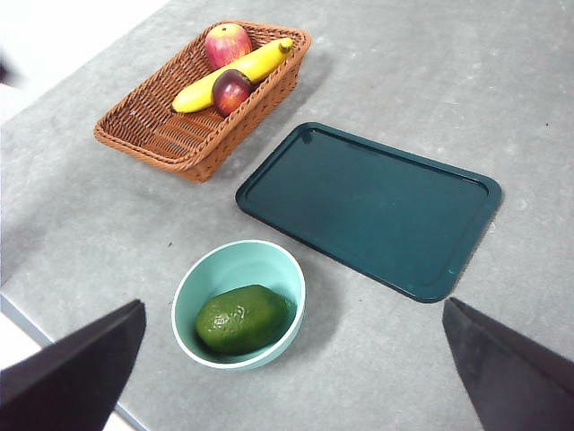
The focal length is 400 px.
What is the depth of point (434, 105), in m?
0.527
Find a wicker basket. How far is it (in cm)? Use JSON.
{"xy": [162, 135], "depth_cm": 59.5}
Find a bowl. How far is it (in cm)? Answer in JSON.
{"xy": [229, 266], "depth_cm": 40.0}
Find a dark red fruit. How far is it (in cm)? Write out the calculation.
Position in the image: (231, 88)
Edge pixels: (214, 106), (244, 75)
Size in pixels = √((244 - 214)² + (106 - 75)²) = 43 px
Real size ≈ 5.8 cm
Depth = focal length · real size / size in pixels = 400 · 5.8 / 43 = 54.0 cm
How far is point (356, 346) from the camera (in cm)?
36.1
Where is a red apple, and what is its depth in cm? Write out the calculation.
Position in the image: (226, 42)
Edge pixels: (206, 52), (246, 32)
Size in pixels = √((246 - 206)² + (52 - 32)²) = 45 px
Real size ≈ 6.7 cm
Depth = focal length · real size / size in pixels = 400 · 6.7 / 45 = 59.6 cm
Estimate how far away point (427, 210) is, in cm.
42.7
